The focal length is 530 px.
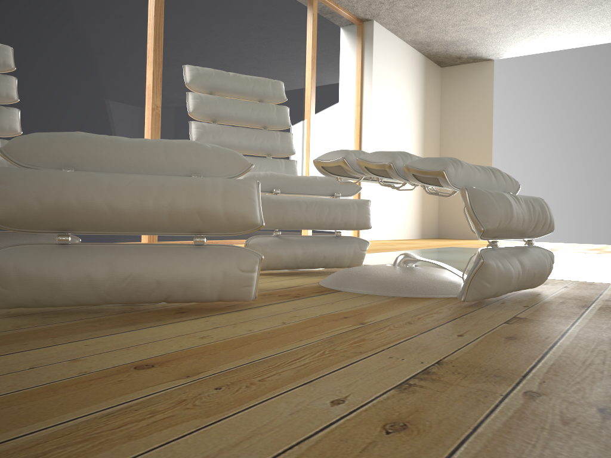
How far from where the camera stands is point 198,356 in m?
0.79

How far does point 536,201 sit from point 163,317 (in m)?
1.12

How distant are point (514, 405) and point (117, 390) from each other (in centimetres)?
46

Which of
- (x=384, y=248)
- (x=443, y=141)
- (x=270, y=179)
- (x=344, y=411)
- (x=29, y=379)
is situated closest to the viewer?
(x=344, y=411)

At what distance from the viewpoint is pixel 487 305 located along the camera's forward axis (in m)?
1.36

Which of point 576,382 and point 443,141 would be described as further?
point 443,141

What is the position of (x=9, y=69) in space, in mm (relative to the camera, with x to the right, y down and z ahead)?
(-1333, -647, 2380)

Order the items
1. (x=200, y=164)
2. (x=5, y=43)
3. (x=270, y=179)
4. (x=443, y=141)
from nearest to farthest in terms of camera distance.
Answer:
1. (x=200, y=164)
2. (x=270, y=179)
3. (x=5, y=43)
4. (x=443, y=141)

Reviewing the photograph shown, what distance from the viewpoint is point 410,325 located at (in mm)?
1064

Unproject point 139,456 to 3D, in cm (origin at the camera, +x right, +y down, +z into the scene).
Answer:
(-14, 21, 46)

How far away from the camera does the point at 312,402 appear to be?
60 centimetres

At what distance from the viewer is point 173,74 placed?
146 inches

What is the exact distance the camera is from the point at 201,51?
393 centimetres

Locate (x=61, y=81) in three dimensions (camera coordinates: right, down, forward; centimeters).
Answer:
(-140, -75, 303)

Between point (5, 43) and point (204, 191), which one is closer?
point (204, 191)

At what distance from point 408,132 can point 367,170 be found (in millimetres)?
5318

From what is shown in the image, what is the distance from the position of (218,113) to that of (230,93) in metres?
0.18

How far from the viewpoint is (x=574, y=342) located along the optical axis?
953 millimetres

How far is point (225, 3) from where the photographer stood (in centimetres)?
414

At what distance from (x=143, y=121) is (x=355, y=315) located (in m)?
2.76

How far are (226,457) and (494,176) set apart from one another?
137 centimetres

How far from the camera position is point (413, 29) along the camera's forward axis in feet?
20.1

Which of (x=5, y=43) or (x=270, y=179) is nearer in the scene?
(x=270, y=179)
